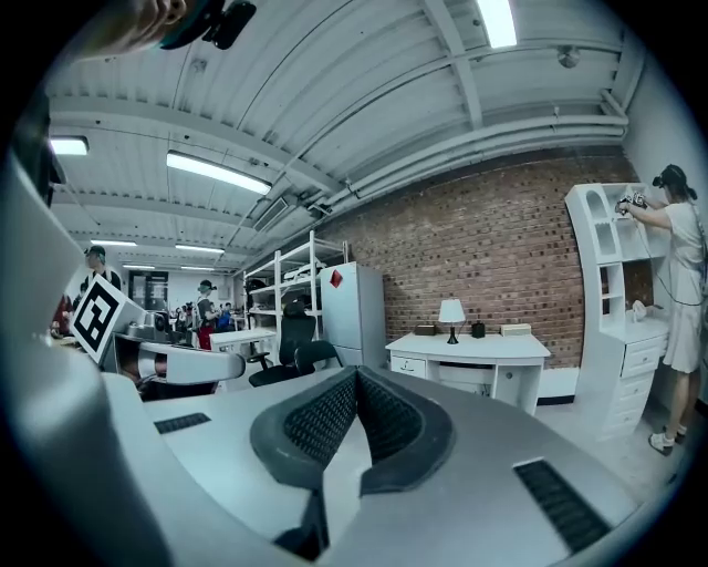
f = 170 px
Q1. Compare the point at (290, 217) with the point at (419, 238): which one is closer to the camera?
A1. the point at (419, 238)

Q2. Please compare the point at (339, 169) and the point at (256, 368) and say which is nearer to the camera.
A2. the point at (339, 169)

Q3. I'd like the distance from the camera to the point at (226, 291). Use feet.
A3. 16.2 ft

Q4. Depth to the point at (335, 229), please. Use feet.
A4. 8.8 ft

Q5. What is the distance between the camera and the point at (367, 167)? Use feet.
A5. 6.5 ft

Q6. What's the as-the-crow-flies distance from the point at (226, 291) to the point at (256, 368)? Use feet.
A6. 12.1 ft

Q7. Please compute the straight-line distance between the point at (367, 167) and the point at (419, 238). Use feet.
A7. 3.9 ft

